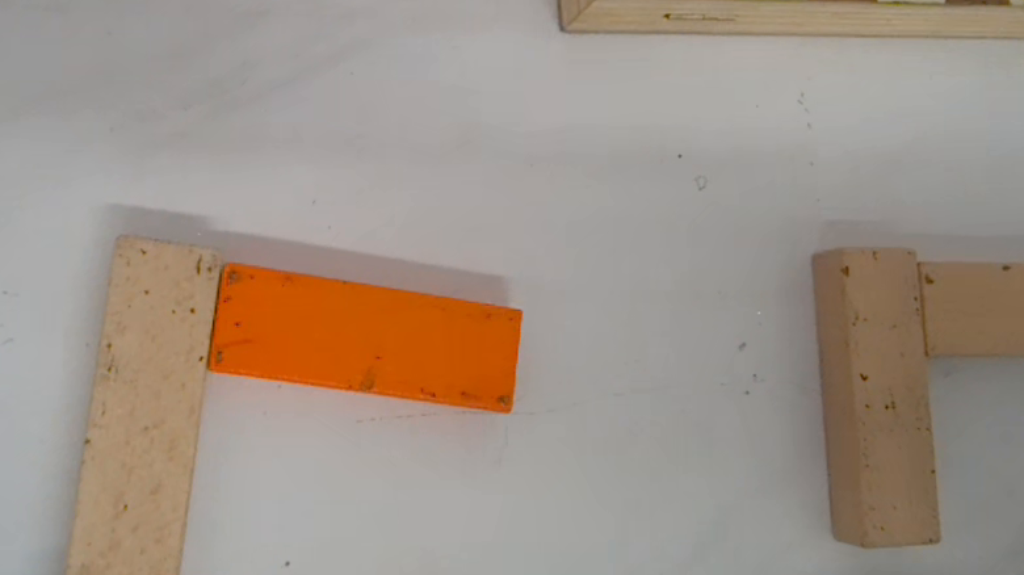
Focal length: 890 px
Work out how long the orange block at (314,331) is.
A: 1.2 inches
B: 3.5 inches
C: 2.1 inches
B
